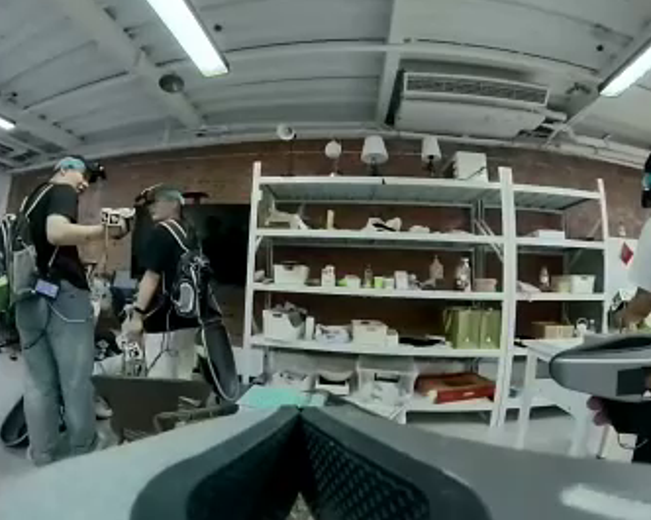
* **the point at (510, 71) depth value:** 2.1m.
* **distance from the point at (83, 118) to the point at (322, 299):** 3.6m.
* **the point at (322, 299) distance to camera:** 2.7m.
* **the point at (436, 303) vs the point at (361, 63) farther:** The point at (436, 303).
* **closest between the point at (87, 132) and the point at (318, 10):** The point at (318, 10).
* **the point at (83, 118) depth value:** 2.7m.
